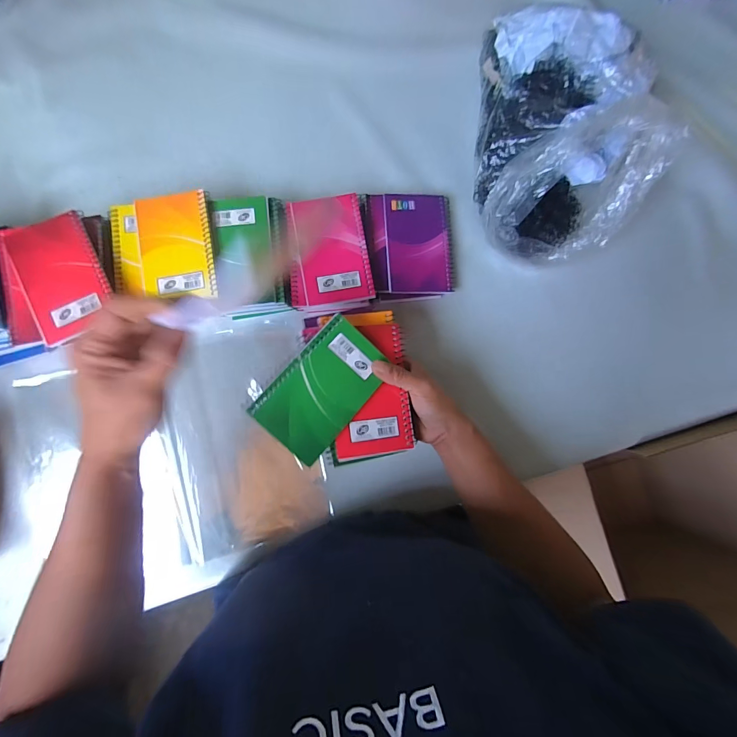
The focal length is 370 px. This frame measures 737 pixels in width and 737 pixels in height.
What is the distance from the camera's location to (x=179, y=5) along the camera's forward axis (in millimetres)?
504

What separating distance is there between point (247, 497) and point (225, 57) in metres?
0.585

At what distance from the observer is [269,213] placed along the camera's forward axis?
1.451ft

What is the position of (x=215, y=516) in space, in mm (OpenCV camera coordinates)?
(-181, 175, 443)

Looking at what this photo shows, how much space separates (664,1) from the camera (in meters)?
0.559

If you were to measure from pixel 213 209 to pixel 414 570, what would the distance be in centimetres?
42.5

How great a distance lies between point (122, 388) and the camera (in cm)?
23.7

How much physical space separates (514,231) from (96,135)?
1.819ft

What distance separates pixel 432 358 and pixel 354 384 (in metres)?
0.142

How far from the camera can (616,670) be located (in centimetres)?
22.0

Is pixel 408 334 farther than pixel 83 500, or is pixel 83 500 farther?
pixel 408 334

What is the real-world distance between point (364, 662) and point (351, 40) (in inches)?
26.92

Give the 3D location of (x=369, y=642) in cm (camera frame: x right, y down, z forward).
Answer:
(0.0, 16.0, 22.2)

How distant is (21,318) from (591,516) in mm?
790

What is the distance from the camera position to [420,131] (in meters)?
0.507

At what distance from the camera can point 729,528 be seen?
2.258ft

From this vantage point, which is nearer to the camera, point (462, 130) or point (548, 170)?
point (548, 170)

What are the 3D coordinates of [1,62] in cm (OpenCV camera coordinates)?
(-48.4, -40.4, 47.6)

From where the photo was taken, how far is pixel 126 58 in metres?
0.490

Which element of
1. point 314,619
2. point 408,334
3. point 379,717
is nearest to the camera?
point 379,717

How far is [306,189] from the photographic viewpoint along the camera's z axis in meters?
0.499

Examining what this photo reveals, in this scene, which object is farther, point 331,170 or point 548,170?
point 331,170

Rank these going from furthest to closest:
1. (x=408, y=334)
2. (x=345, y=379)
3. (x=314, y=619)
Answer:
(x=408, y=334)
(x=345, y=379)
(x=314, y=619)
